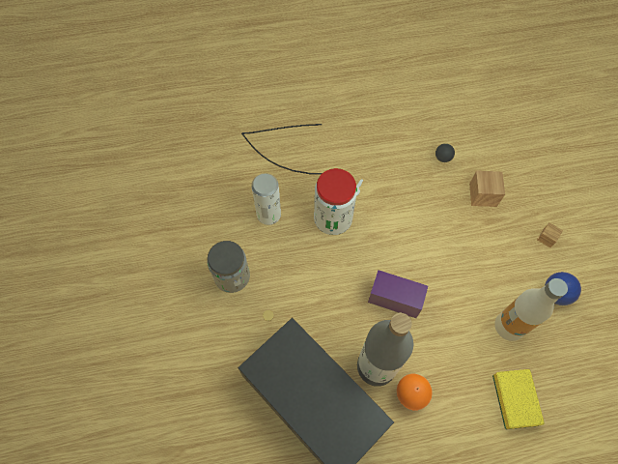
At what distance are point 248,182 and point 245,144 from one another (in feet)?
0.332

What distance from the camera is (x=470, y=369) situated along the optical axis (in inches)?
41.52

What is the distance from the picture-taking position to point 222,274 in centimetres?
102.4

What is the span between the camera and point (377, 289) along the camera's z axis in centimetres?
106.1

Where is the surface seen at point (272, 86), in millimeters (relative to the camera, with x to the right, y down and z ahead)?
(-88, -355, 1343)

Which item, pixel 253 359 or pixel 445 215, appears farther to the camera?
pixel 445 215

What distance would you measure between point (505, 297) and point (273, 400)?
51.5cm

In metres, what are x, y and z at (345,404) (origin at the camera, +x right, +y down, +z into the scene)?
(0.062, 0.297, 0.947)

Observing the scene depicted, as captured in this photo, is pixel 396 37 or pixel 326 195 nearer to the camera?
pixel 326 195

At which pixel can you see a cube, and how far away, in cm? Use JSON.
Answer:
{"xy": [487, 188], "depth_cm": 116.0}

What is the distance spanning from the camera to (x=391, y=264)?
3.760ft

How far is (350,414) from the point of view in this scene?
94.0 centimetres

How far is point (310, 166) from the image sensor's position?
1246 mm

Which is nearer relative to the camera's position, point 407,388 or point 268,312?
point 407,388

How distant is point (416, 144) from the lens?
4.177 ft

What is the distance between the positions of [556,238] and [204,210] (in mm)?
746

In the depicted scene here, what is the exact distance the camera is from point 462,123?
1.299m

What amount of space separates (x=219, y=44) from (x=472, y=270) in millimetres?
834
